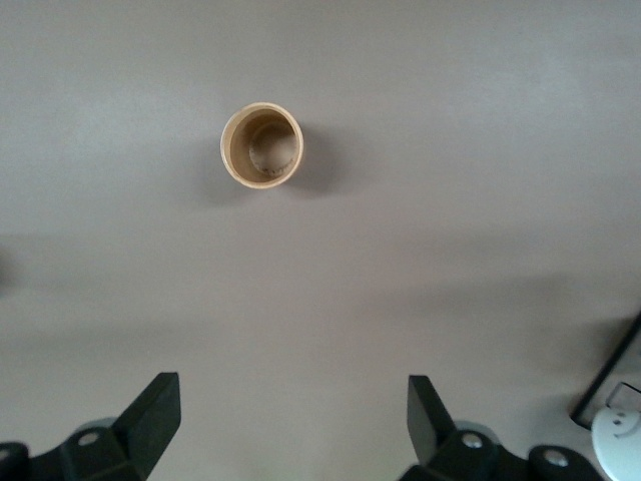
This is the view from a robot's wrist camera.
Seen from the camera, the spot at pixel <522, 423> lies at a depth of 0.588 m.
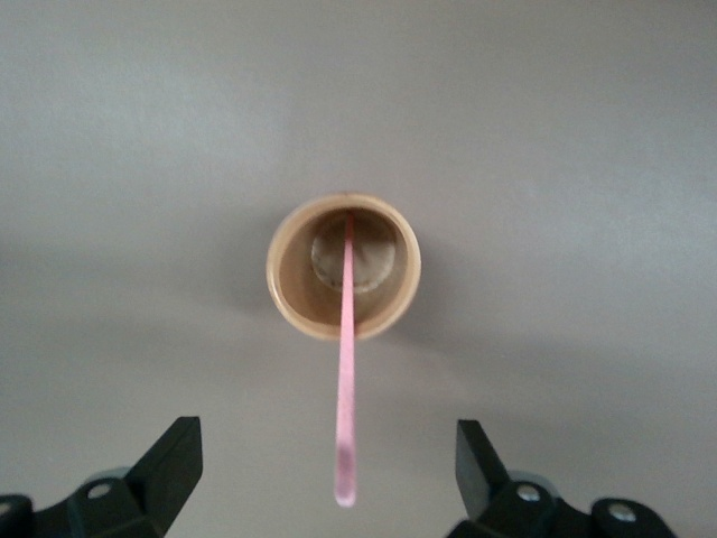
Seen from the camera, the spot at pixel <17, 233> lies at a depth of 0.360 m.
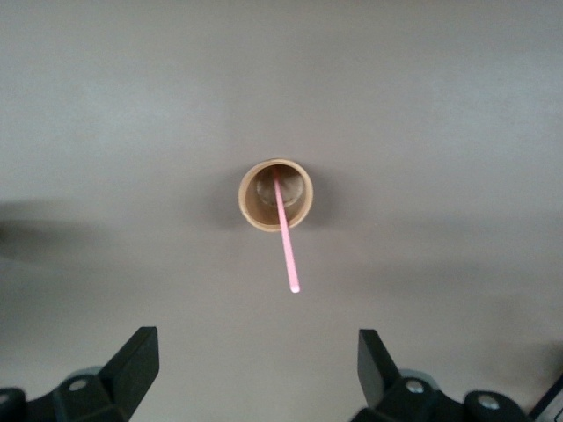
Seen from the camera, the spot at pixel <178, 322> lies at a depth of 0.541 m.
